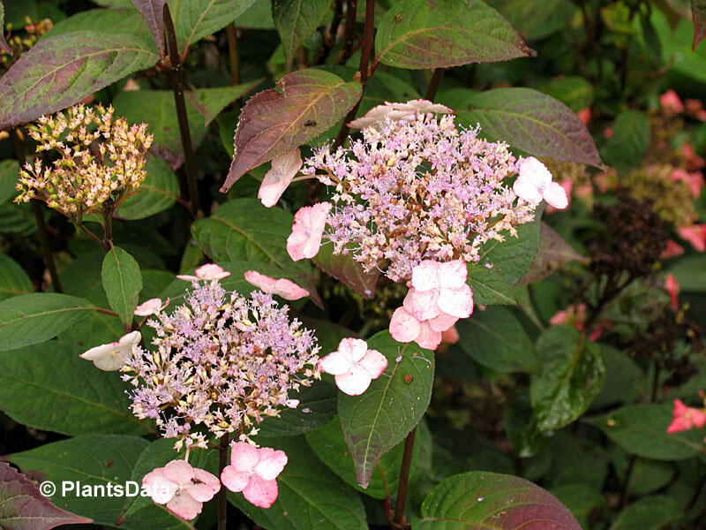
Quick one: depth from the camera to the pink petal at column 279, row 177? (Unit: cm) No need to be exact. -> approximately 40 cm
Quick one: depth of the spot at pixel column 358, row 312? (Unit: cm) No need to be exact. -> approximately 52 cm
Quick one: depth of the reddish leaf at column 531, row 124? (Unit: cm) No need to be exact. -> approximately 42 cm
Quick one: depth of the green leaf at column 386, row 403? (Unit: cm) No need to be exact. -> approximately 36 cm
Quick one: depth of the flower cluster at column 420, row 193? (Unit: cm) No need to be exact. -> approximately 37 cm
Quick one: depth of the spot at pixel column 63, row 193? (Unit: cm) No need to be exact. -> approximately 37 cm
